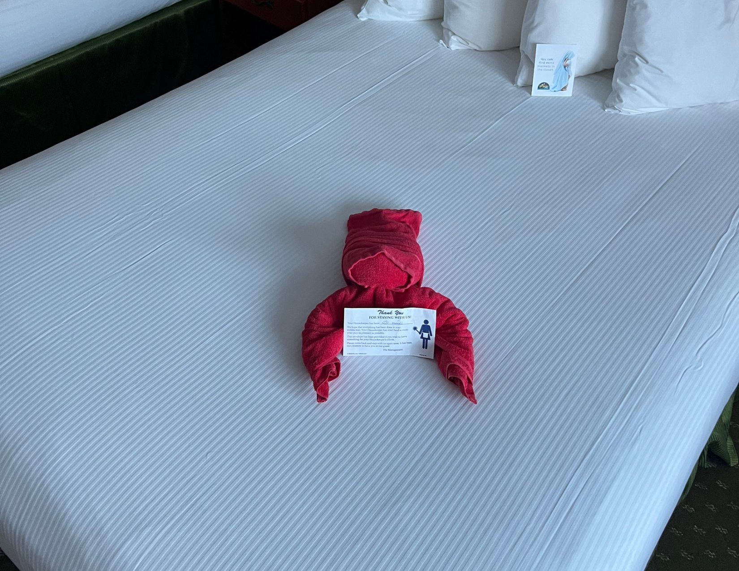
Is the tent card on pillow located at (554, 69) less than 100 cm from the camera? No.
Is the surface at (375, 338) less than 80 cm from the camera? No.
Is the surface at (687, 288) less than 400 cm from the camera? Yes.
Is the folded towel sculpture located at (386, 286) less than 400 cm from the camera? Yes.
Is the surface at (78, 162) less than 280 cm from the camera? Yes.
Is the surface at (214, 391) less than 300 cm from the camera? Yes.
